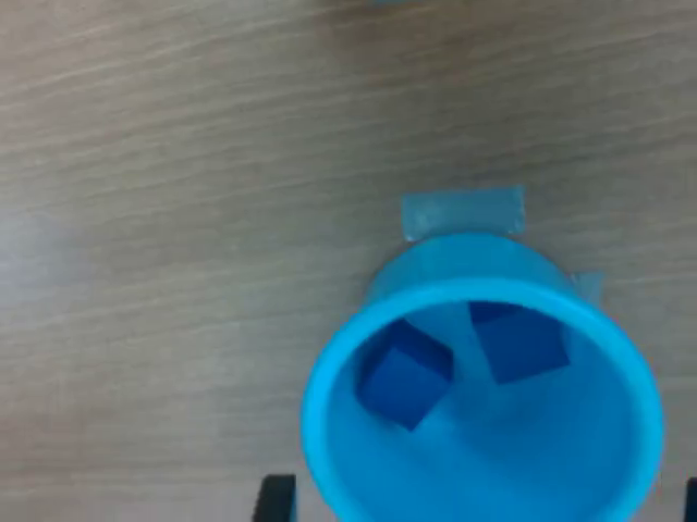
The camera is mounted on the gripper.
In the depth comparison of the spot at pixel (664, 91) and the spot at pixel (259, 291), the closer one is the spot at pixel (664, 91).
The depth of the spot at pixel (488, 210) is 24 cm.
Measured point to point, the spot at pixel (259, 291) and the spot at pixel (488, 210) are 9 cm apart.
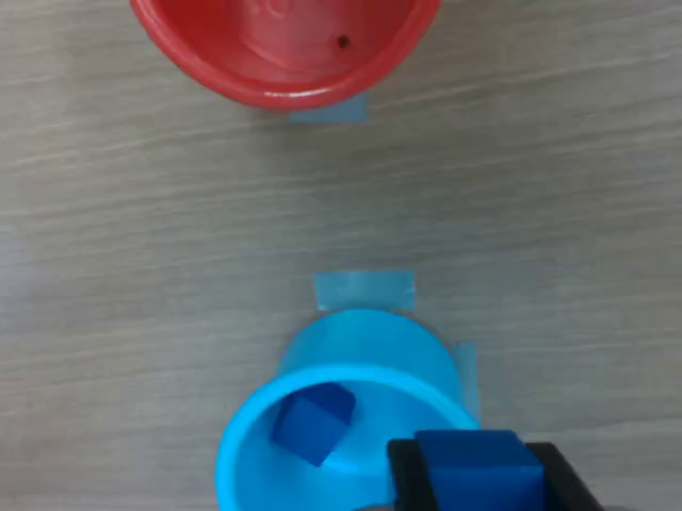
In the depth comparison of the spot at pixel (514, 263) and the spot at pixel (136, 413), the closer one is the spot at pixel (514, 263).
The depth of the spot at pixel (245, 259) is 29 cm.
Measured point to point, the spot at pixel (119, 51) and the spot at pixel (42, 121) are 5 cm apart.
